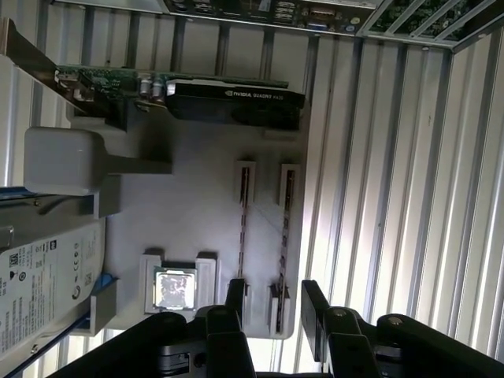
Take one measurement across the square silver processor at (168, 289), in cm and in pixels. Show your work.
Actual size ≈ 3.6 cm
Opposite edges: (153, 289), (195, 289)
Apparent size = 195 − 153 = 42 px
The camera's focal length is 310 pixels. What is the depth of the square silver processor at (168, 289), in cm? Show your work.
Distance = focal length × actual size ÷ apparent size = 310 × 3.6 ÷ 42 = 26.6 cm
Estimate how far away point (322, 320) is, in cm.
11.4
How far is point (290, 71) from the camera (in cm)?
26.9
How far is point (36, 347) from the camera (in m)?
0.192
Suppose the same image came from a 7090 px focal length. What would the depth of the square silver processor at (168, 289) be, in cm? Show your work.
Distance = focal length × actual size ÷ apparent size = 7090 × 3.6 ÷ 42 = 607.7 cm
